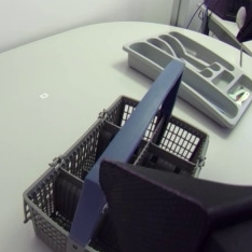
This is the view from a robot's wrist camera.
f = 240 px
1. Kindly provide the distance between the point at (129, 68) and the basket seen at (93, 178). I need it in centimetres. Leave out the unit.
55.8
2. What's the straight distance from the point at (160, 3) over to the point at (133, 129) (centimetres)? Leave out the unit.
131.4
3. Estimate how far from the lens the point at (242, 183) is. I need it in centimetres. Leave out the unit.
44.3
